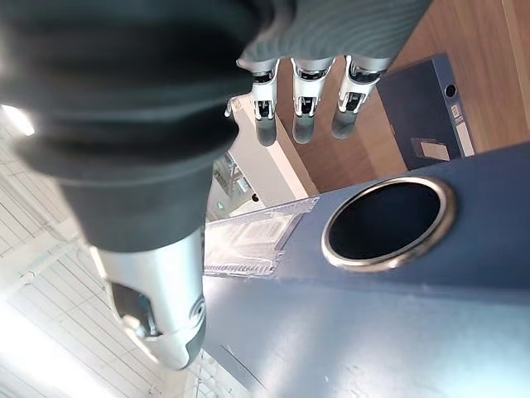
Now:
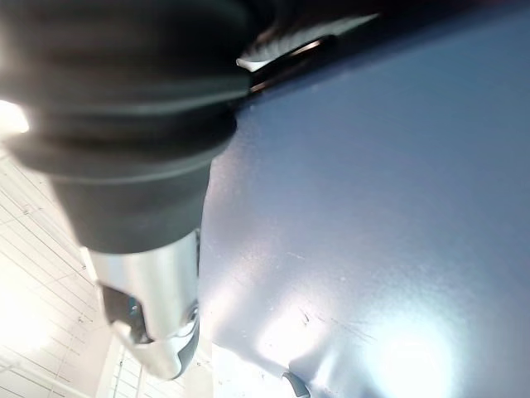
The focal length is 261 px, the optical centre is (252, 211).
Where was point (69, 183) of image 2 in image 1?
on the gripper
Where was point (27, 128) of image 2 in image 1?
on the gripper
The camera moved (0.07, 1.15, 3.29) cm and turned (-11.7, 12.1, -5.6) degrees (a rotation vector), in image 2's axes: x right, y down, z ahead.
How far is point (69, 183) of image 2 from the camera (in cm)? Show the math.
Same point in image 1: it moves with the camera, so can't triangulate
Estimated depth: about 7.3 cm
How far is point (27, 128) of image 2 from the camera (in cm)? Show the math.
Same point in image 1: it moves with the camera, so can't triangulate
Estimated depth: about 6.5 cm
